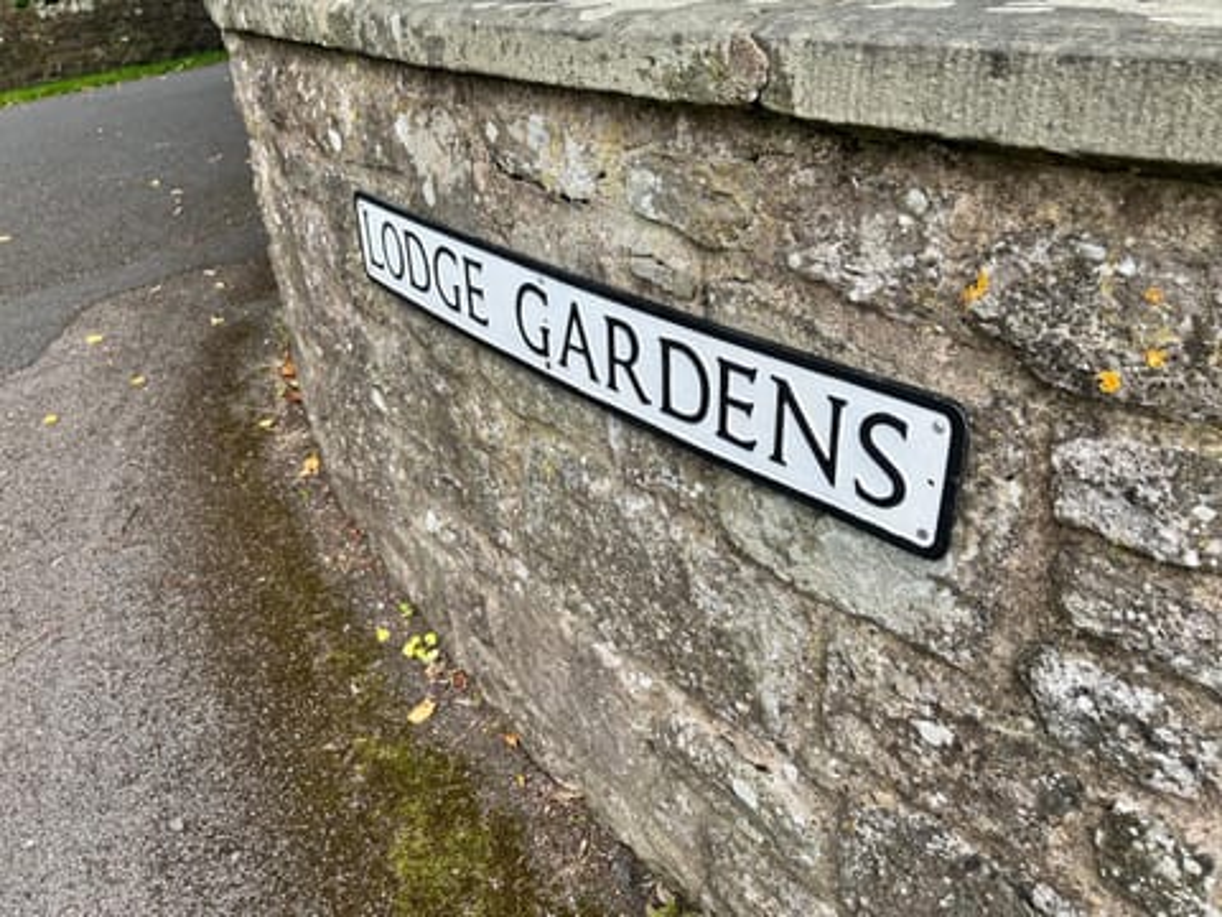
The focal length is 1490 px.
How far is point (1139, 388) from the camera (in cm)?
135.1
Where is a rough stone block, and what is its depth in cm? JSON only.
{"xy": [948, 745], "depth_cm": 161.8}
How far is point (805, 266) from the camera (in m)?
1.563
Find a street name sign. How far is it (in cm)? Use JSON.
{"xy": [693, 378], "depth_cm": 171.6}
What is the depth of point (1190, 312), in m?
1.309
